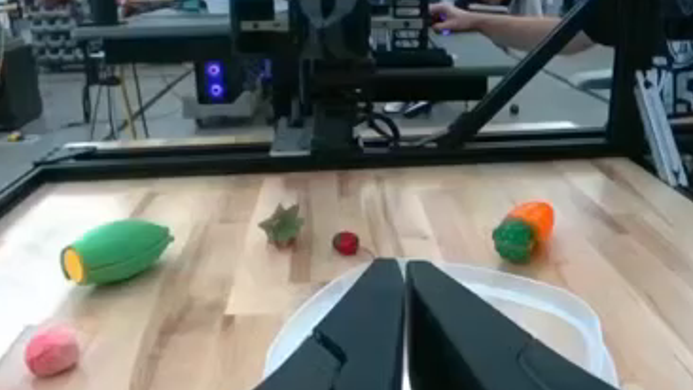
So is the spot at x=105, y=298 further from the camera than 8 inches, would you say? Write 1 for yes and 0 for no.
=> 1
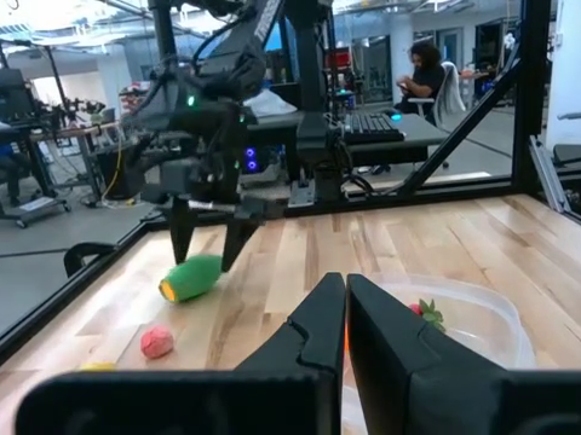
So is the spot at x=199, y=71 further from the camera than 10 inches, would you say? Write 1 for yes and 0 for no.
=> 1
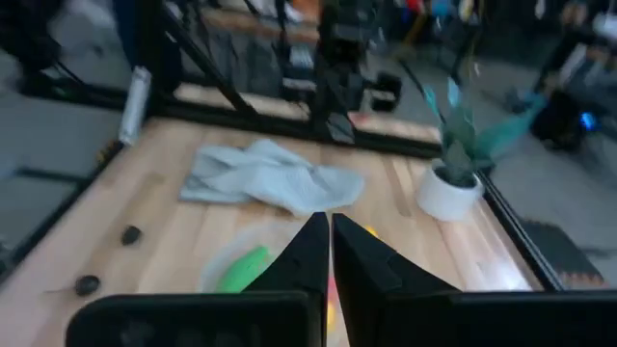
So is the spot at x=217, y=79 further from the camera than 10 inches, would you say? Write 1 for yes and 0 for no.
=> 1
